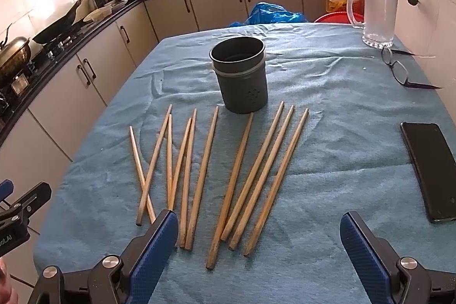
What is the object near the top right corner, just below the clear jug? A pair of glasses
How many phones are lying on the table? There is one phone on the table.
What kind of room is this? A kitchen
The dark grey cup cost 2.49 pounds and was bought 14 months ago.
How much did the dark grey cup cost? The dark grey cup cost 2.49 pounds.
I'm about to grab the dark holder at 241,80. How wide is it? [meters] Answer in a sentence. For the dark holder at 241,80, the width is 0.071m.
